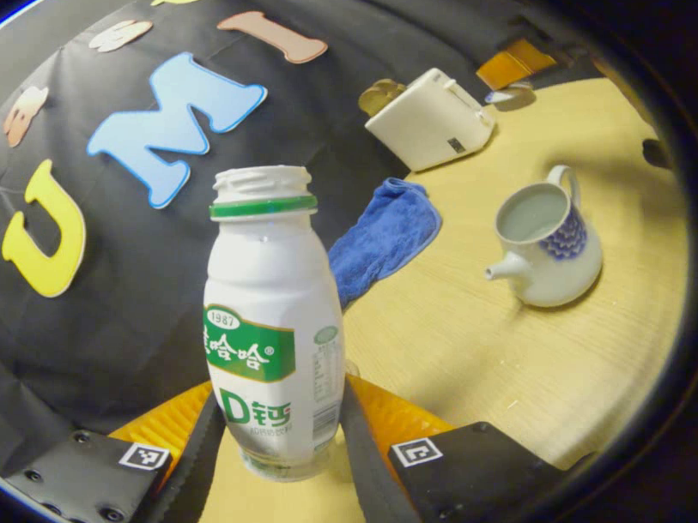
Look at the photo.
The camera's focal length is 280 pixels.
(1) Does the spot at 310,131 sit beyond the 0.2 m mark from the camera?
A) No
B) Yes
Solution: B
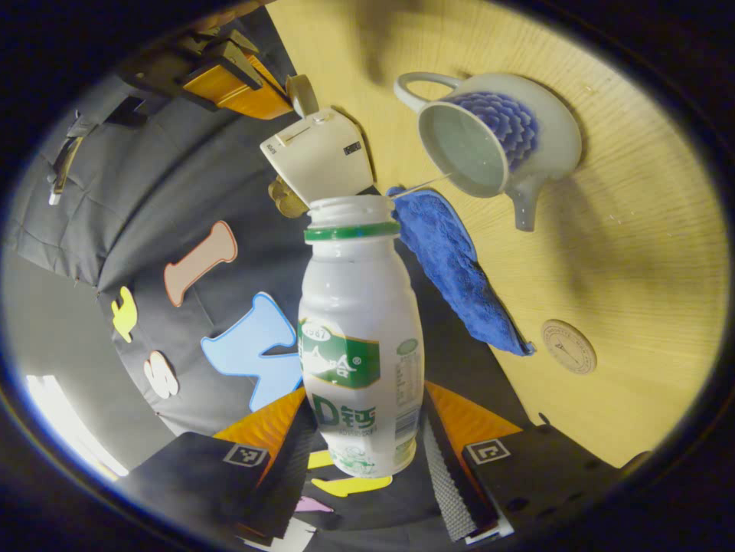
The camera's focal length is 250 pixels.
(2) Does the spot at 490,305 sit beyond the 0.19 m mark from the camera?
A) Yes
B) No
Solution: A
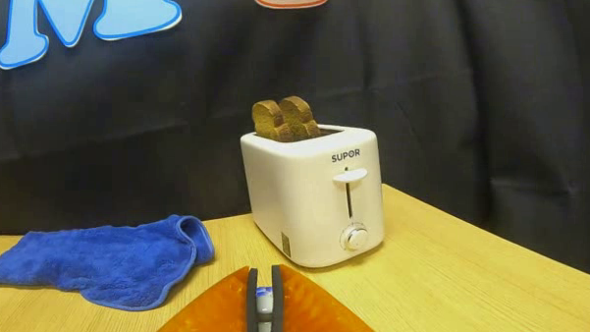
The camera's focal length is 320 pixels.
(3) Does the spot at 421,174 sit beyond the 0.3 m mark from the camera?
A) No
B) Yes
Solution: B
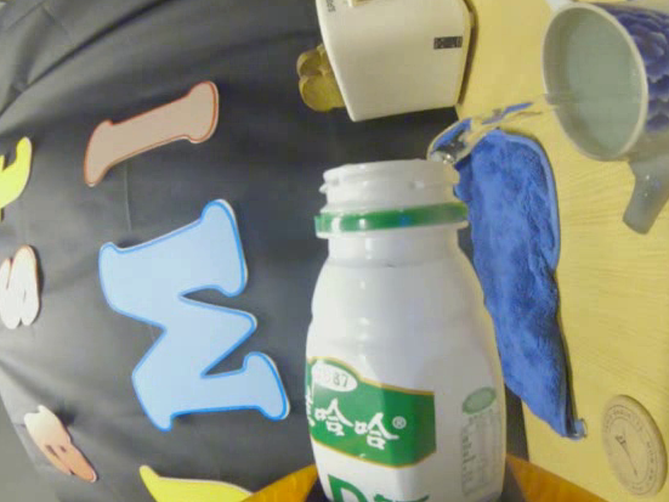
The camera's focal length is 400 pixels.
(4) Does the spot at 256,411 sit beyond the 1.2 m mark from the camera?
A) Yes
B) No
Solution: B
